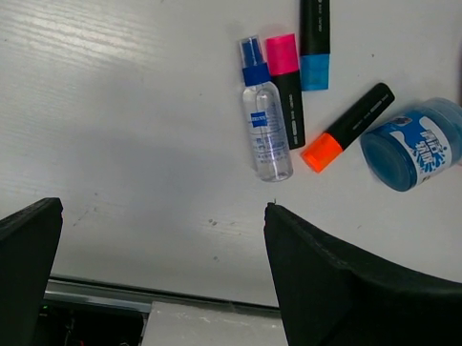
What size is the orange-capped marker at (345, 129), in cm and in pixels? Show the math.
Real size ≈ 10.6 cm
Opposite edges: (308, 165), (389, 89)
Size in pixels = sqrt((389 - 308)^2 + (165 - 89)^2) = 111 px
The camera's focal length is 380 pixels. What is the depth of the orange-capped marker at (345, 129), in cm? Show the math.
Depth = focal length * real size / size in pixels = 380 * 10.6 / 111 = 36.3 cm
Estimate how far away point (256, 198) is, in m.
0.376
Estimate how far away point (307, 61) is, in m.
0.336
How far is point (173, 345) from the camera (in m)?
0.401
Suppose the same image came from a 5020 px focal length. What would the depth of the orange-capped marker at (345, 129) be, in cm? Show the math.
Depth = focal length * real size / size in pixels = 5020 * 10.6 / 111 = 479.4 cm
